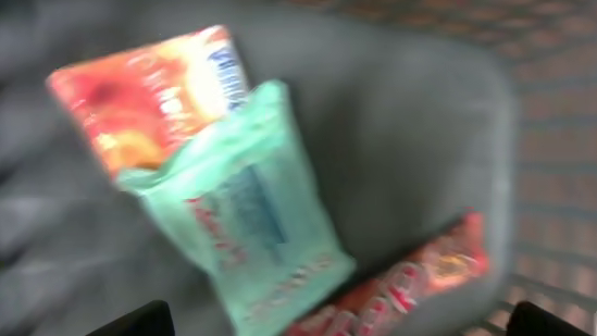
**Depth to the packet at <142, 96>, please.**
6.0 in.

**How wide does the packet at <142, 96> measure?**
1.9 in.

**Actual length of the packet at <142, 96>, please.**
2.8 in.

